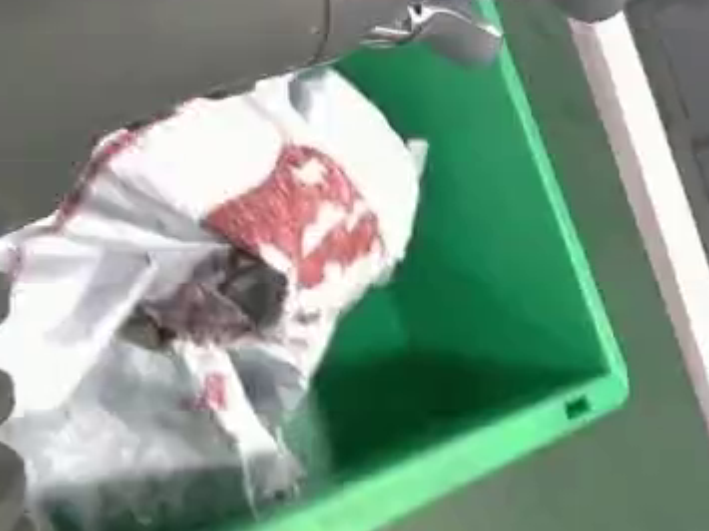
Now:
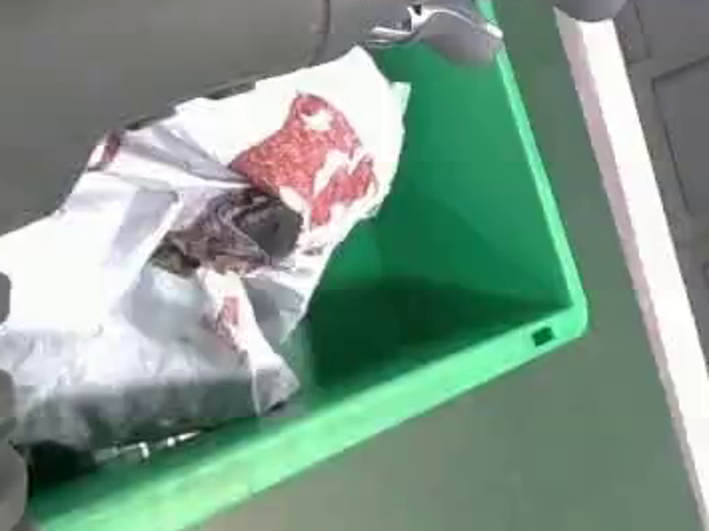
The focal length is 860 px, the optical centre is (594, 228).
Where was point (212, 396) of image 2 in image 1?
[198, 488]
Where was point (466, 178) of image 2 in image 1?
[489, 239]
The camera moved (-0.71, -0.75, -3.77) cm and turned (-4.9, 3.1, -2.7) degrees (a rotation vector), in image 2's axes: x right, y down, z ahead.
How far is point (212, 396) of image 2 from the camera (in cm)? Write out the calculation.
Match in image 1: (198, 488)
Lens distortion: small
Corrected for the turn = (198, 488) rotated by (4.9, -3.1, 2.7) degrees = (139, 395)
Shift in x = 139 - 212 = -73 px
Pixels from centre = 139 - 594 = -455 px
Depth = (focal length * move right - pixels from centre * move ahead) / shift = (860 * (-0.71) - (-455) * (-3.77)) / (-73) = (-610.6 - 1715.35) / (-73) = -2325.95 / (-73) = 31.9 cm
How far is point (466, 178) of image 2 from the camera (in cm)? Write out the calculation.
Match in image 1: (489, 239)
Lens distortion: small
Corrected for the turn = (489, 239) rotated by (4.9, -3.1, 2.7) degrees = (442, 159)
Shift in x = 442 - 466 = -24 px
Pixels from centre = 442 - 594 = -152 px
Depth = (focal length * move right - pixels from centre * move ahead) / shift = (860 * (-0.71) - (-152) * (-3.77)) / (-24) = (-610.6 - 573.04) / (-24) = -1183.64 / (-24) = 49.3 cm
